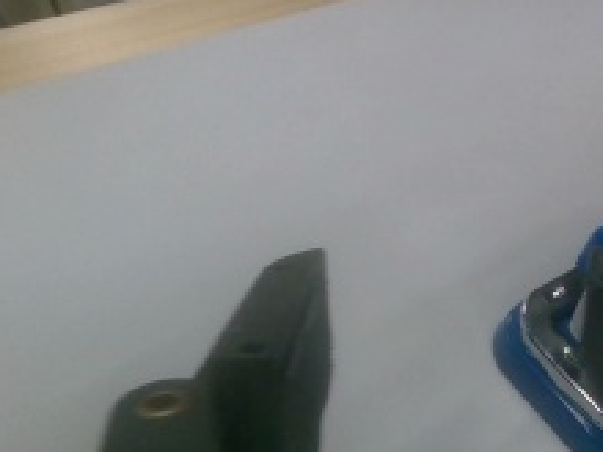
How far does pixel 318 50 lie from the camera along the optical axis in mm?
300

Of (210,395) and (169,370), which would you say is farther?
(169,370)

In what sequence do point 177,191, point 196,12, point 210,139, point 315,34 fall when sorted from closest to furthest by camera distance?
1. point 177,191
2. point 210,139
3. point 315,34
4. point 196,12

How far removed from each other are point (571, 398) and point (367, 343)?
2.40 inches

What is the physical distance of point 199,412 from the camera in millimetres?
71

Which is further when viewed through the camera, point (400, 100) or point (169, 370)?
point (400, 100)

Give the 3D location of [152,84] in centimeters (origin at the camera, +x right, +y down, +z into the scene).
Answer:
(-6.4, -6.3, 28.3)

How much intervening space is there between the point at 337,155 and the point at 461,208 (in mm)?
55

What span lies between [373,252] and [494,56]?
5.90 inches

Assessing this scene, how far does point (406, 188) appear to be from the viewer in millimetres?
227

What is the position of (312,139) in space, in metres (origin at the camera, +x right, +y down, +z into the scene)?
(0.005, -0.035, 0.251)

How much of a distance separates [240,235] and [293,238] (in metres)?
0.018

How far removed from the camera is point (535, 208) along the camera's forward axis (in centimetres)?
21.7

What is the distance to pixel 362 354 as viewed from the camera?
17.6 centimetres

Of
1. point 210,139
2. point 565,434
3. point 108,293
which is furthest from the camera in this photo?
point 210,139

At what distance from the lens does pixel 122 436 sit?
68mm

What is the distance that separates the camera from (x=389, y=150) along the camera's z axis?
0.245 m

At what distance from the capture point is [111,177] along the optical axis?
239mm

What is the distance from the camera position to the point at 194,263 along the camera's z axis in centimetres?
20.6

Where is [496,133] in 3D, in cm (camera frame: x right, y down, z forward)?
(8.4, -4.0, 25.0)

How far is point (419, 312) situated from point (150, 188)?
11.1 centimetres

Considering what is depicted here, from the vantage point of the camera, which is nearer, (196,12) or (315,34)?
(315,34)
